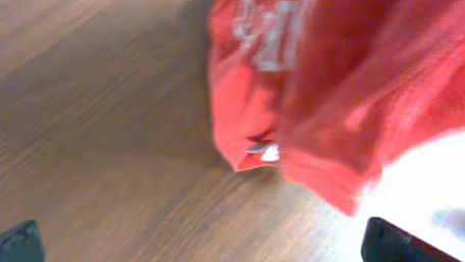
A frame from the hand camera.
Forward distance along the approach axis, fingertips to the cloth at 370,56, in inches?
Close to 2.0 inches.
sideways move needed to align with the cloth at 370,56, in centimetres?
6.3 centimetres right, roughly.
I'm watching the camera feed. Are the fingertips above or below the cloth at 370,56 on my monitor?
In the photo, the fingertips are below the cloth at 370,56.
